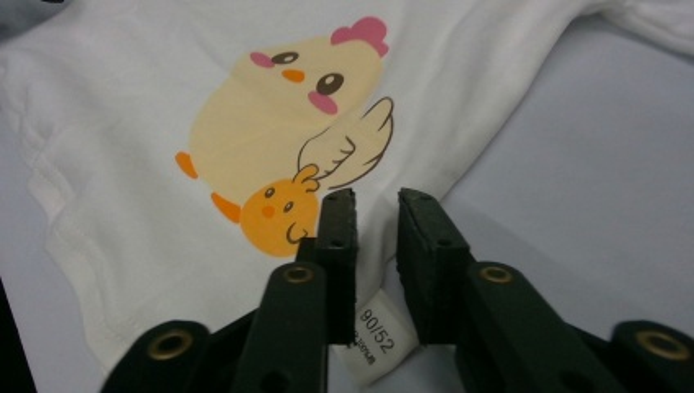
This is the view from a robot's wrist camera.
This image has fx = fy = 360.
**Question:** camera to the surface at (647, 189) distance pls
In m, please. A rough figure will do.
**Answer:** About 0.11 meters.

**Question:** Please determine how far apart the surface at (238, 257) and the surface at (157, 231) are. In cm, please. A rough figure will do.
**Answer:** About 3 centimeters.

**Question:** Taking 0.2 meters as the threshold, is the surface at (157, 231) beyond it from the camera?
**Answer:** No.

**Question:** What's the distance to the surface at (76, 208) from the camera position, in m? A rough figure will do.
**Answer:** About 0.14 meters.

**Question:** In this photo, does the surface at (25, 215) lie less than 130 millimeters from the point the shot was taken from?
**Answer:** No.

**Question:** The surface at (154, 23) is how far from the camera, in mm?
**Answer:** About 205 millimeters.

